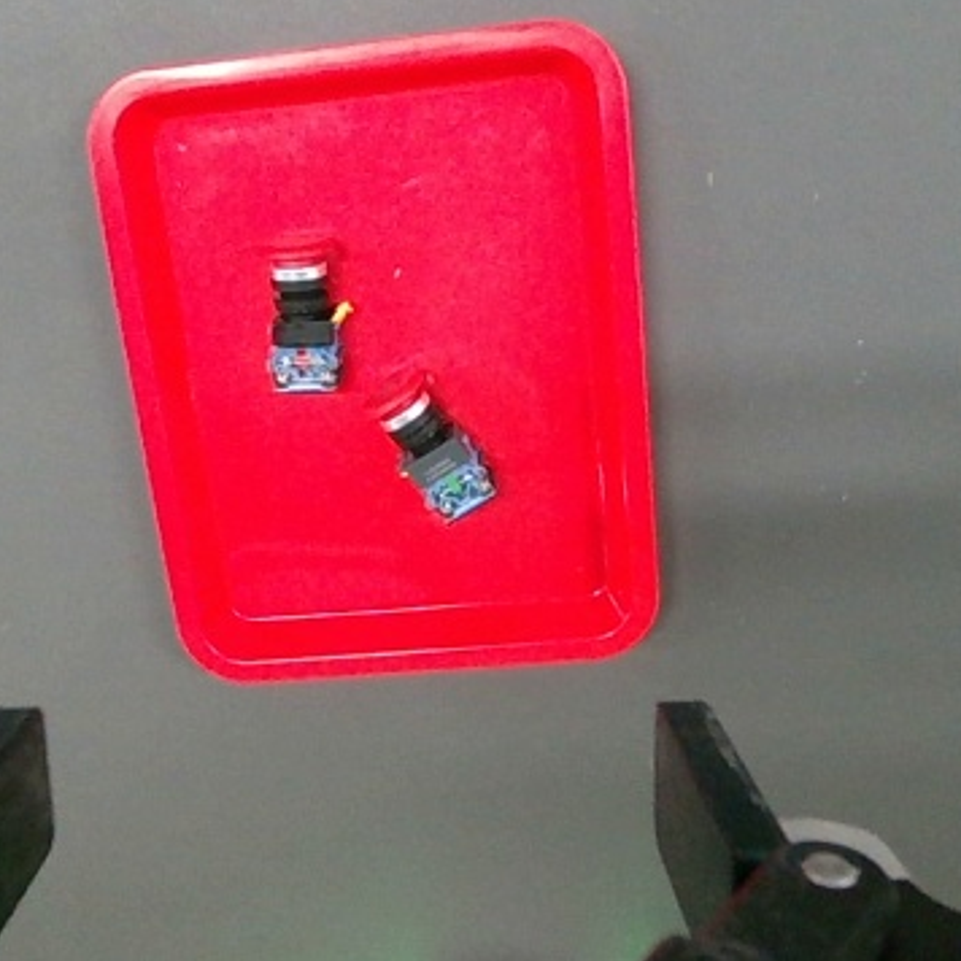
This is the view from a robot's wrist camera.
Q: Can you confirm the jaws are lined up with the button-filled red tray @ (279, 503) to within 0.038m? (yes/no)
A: No.
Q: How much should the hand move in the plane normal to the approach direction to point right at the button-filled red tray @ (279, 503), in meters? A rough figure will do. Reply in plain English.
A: Shift 0.07m left and 0.04m down.
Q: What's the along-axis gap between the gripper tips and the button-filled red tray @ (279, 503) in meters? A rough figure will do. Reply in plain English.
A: 0.42m or so.
